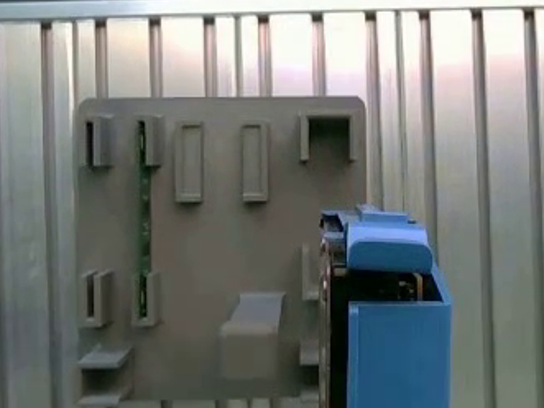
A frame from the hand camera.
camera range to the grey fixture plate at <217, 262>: 472 millimeters
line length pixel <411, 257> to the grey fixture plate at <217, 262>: 357 millimeters
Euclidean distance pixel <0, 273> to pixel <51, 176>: 79 millimeters
